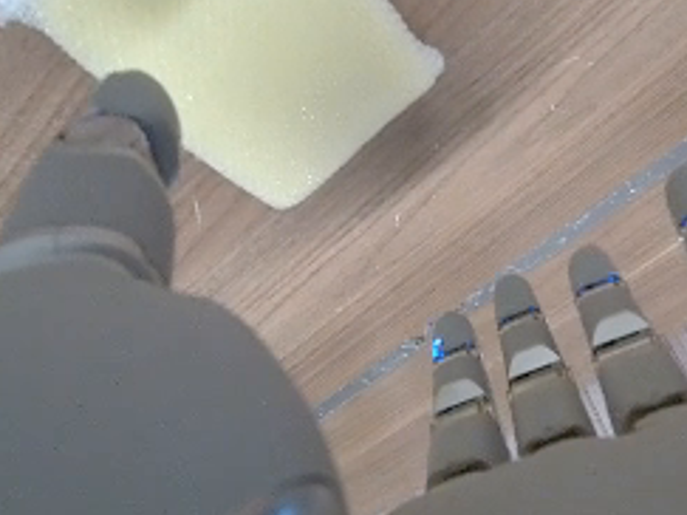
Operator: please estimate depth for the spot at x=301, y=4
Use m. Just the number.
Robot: 0.18
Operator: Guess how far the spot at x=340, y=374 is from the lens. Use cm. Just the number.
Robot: 39
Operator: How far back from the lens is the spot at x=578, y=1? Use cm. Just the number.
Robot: 22
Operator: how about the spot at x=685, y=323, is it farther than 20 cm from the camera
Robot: yes
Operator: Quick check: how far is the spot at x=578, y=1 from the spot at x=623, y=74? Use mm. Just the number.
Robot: 51
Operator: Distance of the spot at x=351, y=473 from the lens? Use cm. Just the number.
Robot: 54
